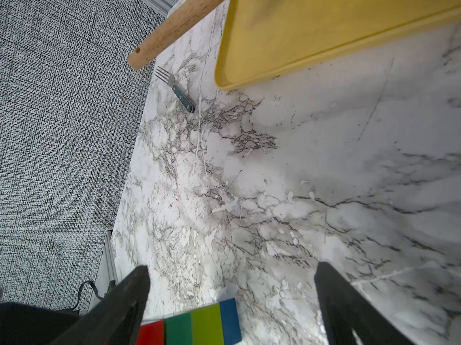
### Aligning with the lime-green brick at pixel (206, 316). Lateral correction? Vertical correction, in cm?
2.2 centimeters left and 9.3 centimeters down to line up with the lime-green brick at pixel (206, 316).

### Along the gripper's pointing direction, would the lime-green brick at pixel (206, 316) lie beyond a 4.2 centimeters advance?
No

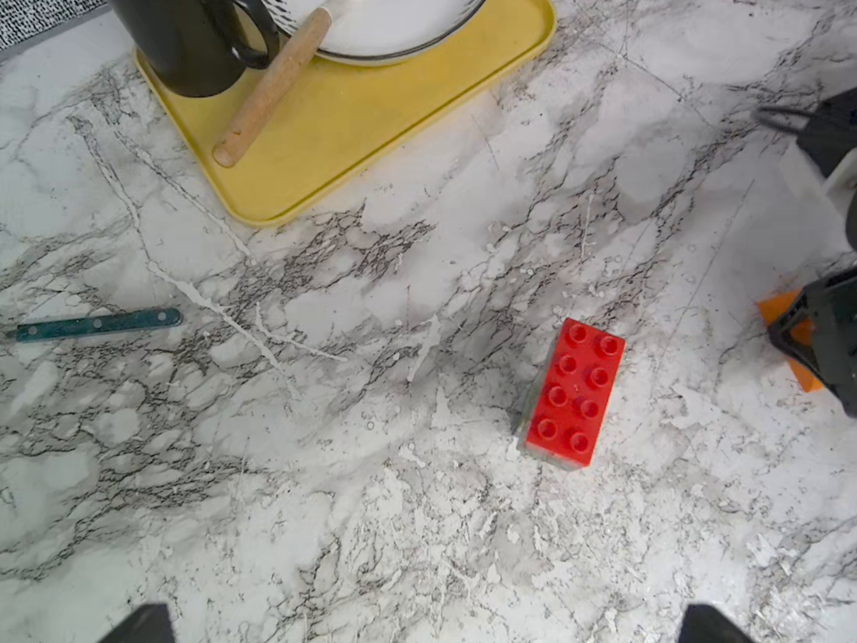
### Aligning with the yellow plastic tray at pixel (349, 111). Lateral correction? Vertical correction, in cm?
5.1 centimeters left and 4.9 centimeters up to line up with the yellow plastic tray.

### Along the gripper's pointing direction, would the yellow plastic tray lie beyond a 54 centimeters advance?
No

